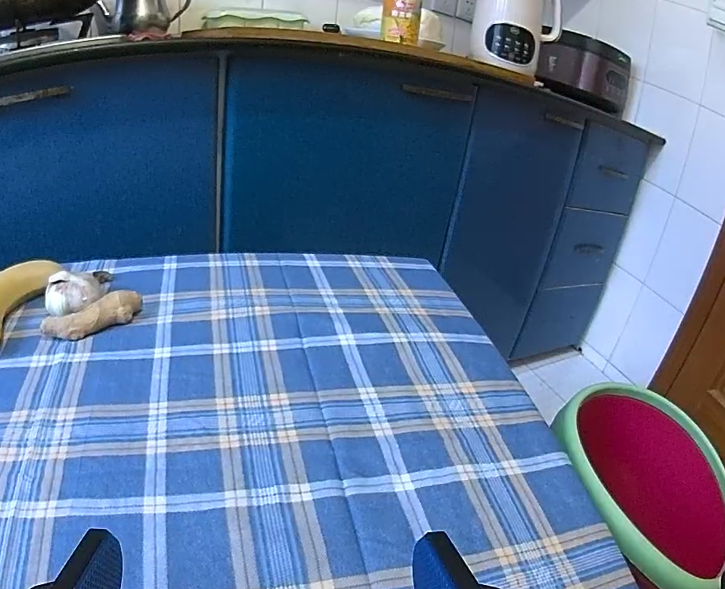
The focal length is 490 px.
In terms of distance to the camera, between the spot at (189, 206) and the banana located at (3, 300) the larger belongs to the spot at (189, 206).
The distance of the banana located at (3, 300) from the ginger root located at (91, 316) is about 104 millimetres.
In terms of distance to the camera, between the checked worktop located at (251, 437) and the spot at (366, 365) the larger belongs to the spot at (366, 365).
